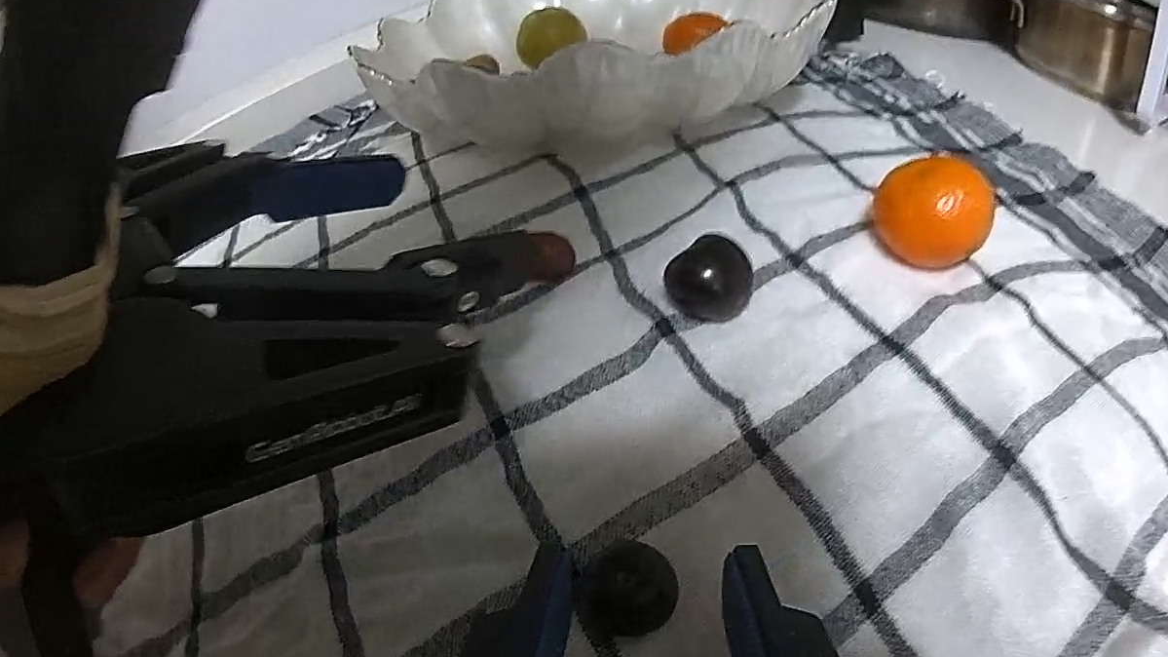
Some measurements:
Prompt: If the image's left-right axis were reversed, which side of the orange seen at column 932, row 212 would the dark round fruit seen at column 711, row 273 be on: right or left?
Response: Right.

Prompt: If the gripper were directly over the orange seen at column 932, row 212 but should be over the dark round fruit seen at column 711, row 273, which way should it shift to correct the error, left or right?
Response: Left.

